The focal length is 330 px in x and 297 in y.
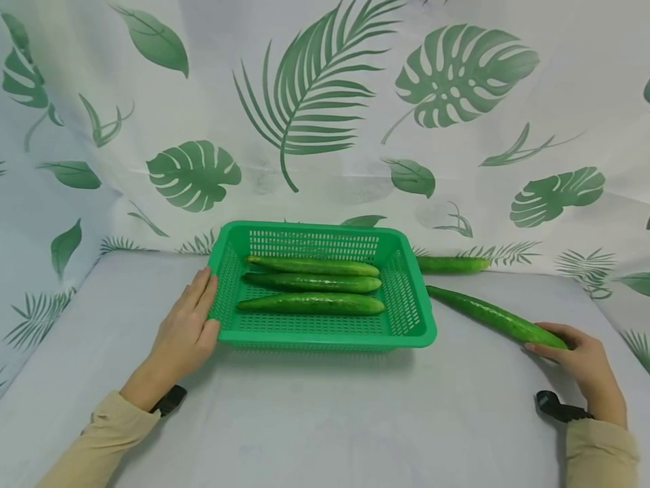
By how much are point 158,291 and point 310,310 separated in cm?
28.8

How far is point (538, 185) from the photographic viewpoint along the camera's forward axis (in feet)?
1.67

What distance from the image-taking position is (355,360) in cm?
53.3

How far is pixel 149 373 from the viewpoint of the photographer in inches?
15.25

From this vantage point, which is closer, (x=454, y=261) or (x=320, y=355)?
(x=320, y=355)

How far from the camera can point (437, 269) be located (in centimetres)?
65.9

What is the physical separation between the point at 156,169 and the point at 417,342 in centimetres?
47.8

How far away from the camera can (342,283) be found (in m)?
0.60

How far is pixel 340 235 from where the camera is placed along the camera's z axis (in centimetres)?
63.7

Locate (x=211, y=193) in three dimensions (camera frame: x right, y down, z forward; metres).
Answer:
(-0.195, -0.097, 0.556)

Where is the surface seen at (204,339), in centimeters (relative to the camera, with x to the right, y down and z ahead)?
(-15.6, 13.6, 41.5)

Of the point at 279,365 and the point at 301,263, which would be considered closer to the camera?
the point at 279,365

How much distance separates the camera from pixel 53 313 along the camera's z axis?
52.4 cm

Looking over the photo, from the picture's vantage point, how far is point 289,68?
0.39m

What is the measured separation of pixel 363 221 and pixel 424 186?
0.13m

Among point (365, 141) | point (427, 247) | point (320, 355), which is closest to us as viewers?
point (365, 141)

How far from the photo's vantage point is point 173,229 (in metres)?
0.59

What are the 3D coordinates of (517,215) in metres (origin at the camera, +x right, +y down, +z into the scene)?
(0.327, -0.054, 0.568)

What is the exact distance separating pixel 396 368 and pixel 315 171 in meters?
0.37

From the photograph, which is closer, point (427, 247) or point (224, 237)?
point (224, 237)

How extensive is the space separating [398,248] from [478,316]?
0.643 ft

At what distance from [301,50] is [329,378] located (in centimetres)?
49.7

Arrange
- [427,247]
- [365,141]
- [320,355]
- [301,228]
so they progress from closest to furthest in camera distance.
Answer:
[365,141]
[320,355]
[301,228]
[427,247]
